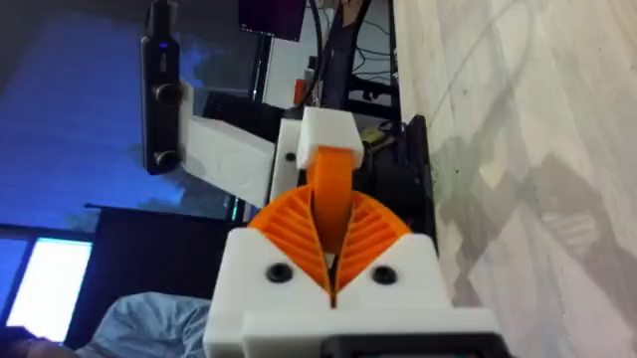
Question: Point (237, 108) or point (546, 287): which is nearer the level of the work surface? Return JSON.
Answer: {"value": "point (546, 287)"}

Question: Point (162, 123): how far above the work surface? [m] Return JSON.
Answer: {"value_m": 0.291}

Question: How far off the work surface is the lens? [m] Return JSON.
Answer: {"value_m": 0.216}

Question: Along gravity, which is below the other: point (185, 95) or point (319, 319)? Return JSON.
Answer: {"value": "point (319, 319)"}

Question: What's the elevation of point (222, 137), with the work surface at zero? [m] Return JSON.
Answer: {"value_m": 0.241}

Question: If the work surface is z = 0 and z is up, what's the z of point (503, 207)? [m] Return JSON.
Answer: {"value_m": 0.000}

